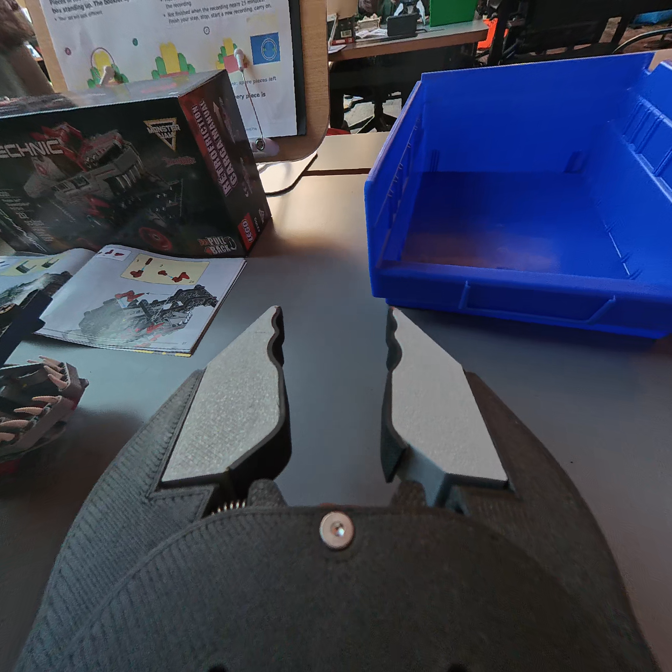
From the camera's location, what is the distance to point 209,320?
258 mm

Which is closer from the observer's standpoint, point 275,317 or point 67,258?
point 275,317

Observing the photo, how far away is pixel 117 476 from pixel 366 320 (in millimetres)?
193

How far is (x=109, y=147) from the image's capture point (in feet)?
0.789

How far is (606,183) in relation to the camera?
0.285 metres

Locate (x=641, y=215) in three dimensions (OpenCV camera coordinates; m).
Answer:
(0.250, -0.098, 0.230)

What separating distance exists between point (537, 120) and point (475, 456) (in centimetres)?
41.7

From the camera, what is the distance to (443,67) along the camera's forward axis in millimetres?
1247

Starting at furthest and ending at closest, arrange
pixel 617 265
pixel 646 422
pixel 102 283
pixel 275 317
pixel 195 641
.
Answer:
pixel 102 283 → pixel 617 265 → pixel 646 422 → pixel 275 317 → pixel 195 641

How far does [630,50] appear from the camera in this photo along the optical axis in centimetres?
185.0

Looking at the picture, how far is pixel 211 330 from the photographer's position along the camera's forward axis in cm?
25.0

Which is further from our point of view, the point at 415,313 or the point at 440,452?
the point at 415,313

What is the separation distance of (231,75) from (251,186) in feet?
0.415

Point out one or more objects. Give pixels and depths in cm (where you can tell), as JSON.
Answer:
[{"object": "partly built toothed model", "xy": [33, 400]}, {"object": "blue bin", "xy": [527, 301], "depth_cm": 17.8}, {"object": "grey table", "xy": [327, 254], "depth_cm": 30.0}]

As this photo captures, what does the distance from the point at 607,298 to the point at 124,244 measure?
440 mm

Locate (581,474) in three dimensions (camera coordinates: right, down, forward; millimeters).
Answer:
(130, 73, 149)

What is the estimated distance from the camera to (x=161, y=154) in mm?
239

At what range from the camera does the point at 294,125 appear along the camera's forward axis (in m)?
0.319
